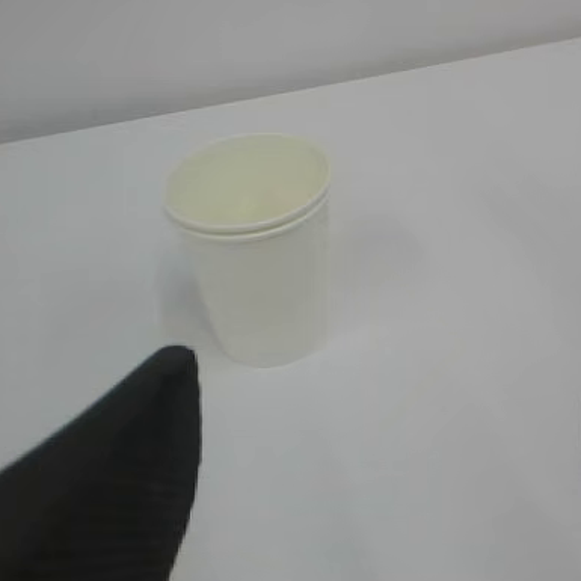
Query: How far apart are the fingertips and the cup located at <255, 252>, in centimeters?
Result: 17.7 centimeters
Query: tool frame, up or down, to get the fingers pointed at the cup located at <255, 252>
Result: down
